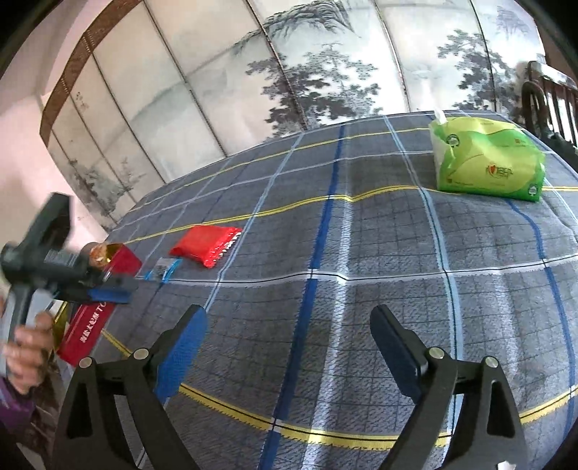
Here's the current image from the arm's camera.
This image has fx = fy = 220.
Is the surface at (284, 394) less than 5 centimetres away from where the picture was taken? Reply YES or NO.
NO.

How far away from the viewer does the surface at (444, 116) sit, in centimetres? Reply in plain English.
Measured from the camera, the surface at (444, 116) is 16.2 centimetres away.

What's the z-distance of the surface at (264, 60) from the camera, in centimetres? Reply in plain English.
The z-distance from the camera to the surface at (264, 60) is 69.9 centimetres.

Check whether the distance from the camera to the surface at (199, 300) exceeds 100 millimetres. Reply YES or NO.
YES.

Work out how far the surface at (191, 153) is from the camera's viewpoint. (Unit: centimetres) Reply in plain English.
The surface at (191, 153) has a depth from the camera of 112.6 centimetres.

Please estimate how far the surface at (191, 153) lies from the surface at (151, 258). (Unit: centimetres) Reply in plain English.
The estimated distance from the surface at (151, 258) to the surface at (191, 153) is 102.9 centimetres.

